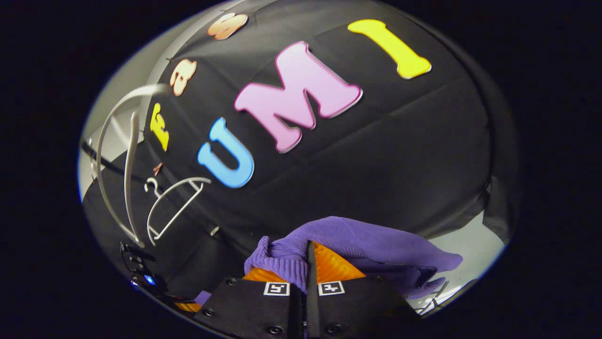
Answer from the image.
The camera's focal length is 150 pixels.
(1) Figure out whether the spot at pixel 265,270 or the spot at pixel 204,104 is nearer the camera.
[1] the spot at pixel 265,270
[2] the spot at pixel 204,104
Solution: 1
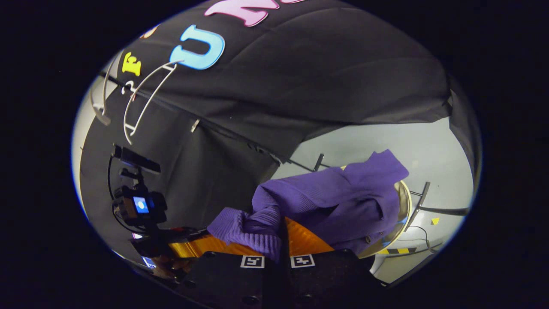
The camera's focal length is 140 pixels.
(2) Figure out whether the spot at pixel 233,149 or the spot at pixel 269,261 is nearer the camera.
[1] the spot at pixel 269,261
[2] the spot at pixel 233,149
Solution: 1
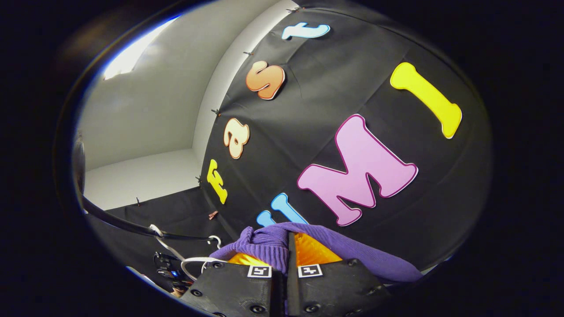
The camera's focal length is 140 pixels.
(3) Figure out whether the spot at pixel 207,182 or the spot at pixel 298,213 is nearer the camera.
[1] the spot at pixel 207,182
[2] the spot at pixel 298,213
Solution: 2
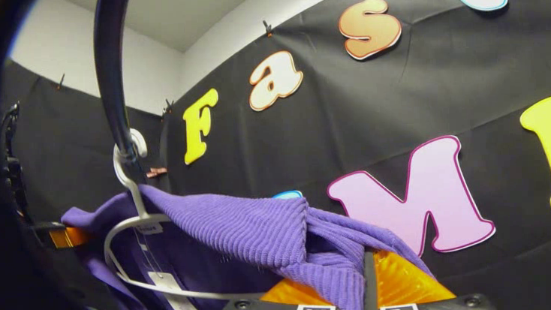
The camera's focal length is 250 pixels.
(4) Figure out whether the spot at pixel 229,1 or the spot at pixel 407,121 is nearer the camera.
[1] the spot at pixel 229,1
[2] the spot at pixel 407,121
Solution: 2
